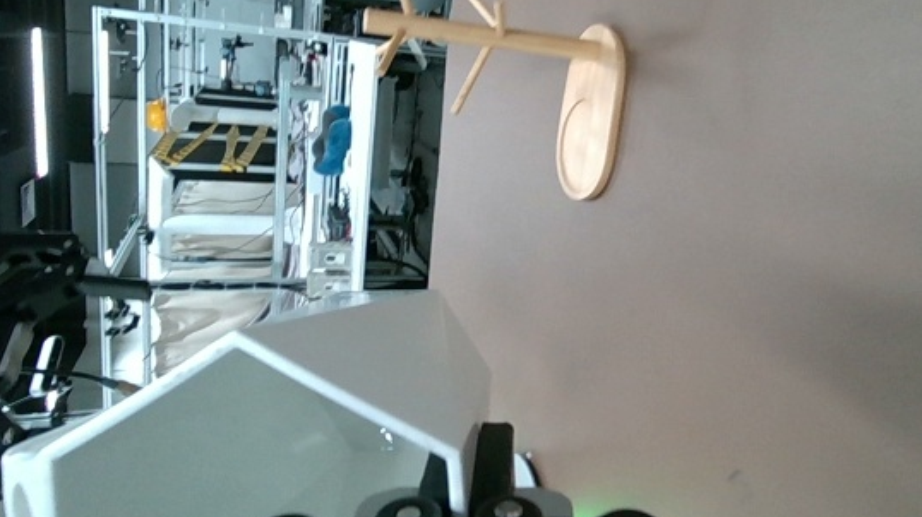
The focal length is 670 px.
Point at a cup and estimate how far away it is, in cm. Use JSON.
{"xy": [247, 463], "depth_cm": 17.0}
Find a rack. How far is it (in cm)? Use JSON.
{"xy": [590, 120], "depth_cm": 84.3}
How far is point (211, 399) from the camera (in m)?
0.154
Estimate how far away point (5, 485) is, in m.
0.139
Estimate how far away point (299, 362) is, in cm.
13.7
